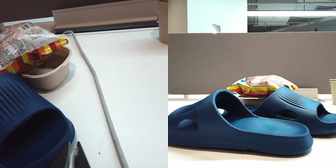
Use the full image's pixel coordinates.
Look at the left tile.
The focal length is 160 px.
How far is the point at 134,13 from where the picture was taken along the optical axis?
51.5cm

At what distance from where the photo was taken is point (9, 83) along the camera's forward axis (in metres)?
0.235

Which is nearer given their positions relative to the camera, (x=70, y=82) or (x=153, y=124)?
(x=153, y=124)

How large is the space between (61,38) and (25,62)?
79 millimetres

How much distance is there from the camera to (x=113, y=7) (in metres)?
0.526

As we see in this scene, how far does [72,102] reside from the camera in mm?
283

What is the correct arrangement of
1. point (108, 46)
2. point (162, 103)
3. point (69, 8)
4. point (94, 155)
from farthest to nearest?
point (69, 8)
point (108, 46)
point (162, 103)
point (94, 155)

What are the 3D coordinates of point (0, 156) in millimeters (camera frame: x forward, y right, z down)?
(195, -101, 88)

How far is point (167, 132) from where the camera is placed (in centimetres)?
20.4

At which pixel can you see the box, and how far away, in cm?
(51, 71), 28.4 cm

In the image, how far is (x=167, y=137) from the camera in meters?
0.199

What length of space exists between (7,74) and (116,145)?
0.618 feet

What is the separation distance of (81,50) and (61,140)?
27.5cm

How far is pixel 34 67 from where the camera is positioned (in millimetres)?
313

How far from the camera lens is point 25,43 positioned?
0.279m

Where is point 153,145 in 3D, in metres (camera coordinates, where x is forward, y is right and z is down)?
(0.195, 0.085, 0.075)

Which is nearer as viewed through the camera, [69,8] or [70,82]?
[70,82]

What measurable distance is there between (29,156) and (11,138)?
1.70 inches
